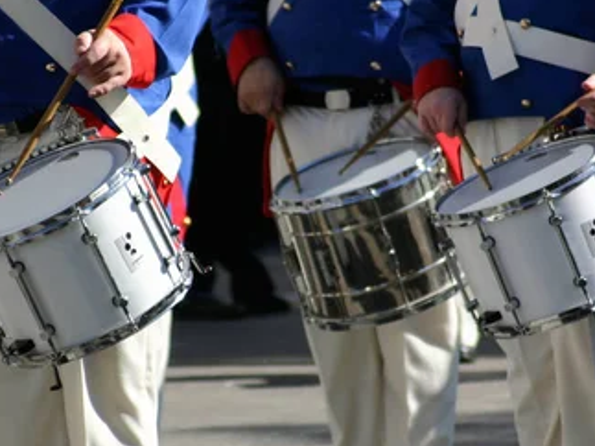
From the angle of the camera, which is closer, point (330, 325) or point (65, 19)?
point (65, 19)

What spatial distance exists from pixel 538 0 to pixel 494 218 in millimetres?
733

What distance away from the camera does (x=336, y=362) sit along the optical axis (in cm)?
1219

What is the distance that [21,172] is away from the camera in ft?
28.2

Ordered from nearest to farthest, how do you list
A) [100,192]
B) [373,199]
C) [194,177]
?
[100,192] → [373,199] → [194,177]

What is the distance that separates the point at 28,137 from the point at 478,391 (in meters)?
9.02

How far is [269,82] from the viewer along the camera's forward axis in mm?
12146

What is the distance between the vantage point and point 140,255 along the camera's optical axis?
27.3ft

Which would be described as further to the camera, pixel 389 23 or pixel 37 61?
pixel 389 23

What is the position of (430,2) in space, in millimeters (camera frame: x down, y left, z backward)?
(-547, -329, -10304)

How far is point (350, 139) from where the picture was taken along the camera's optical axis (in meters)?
12.0

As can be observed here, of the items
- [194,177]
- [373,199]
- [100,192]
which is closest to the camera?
[100,192]

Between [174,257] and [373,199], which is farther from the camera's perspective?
[373,199]

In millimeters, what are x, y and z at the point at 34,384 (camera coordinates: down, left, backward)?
(345, 564, -8863)

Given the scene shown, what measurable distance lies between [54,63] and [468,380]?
9772 millimetres

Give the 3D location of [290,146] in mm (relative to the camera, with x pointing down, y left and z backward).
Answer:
(-227, 22, -12294)

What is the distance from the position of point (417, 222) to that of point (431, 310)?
764mm

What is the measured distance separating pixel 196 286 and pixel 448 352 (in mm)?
12090

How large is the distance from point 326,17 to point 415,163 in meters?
0.86

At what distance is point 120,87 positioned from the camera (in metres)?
8.87

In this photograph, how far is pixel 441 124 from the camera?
384 inches

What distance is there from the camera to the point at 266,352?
68.3ft

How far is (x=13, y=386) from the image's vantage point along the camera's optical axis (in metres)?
8.88
